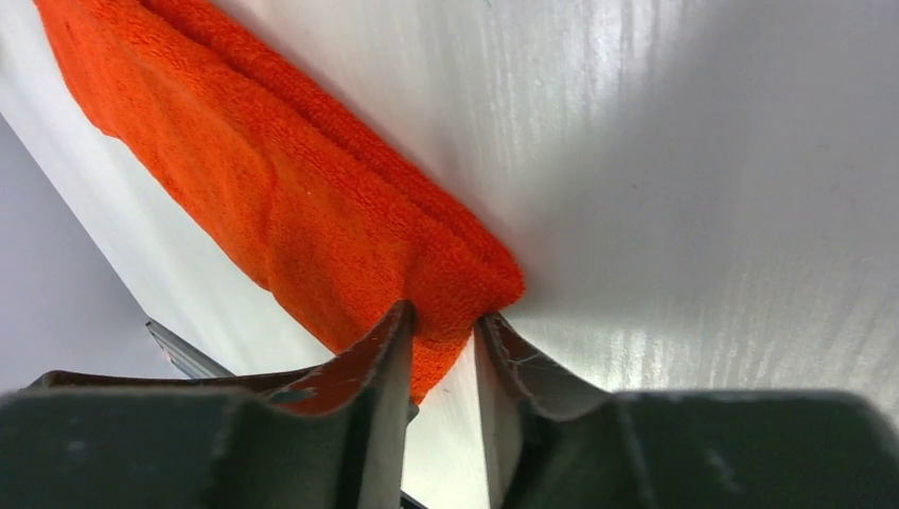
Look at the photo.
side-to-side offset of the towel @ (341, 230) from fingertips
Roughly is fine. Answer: Left: 3cm
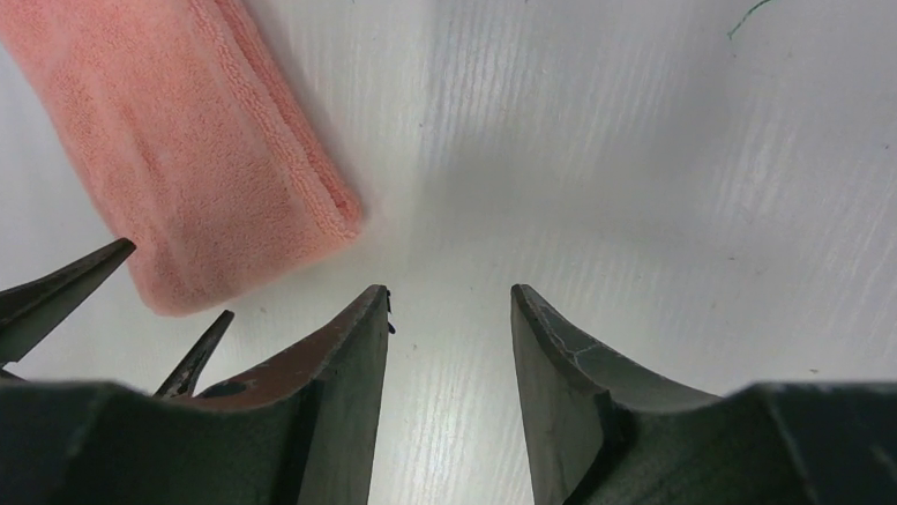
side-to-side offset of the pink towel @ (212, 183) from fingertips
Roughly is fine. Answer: Left: 10cm
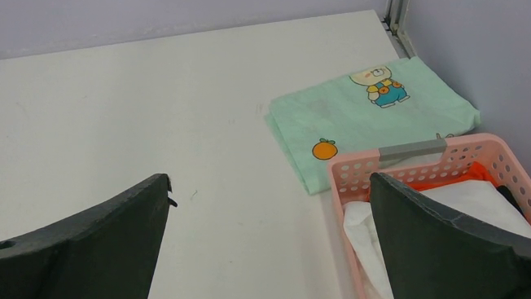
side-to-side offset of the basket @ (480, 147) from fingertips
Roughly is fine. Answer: Right: 25cm
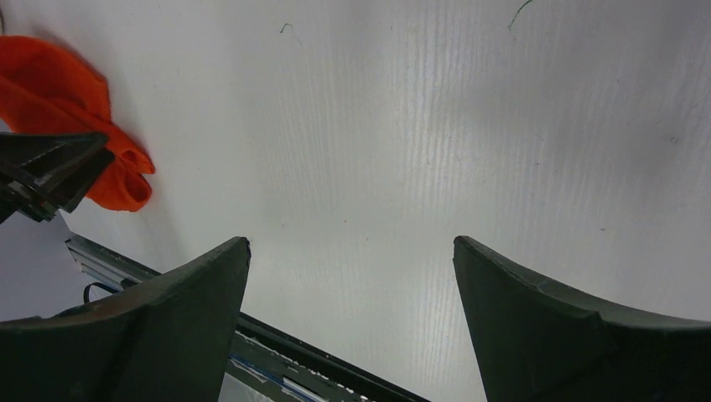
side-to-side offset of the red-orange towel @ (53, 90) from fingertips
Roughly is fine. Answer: Left: 31cm
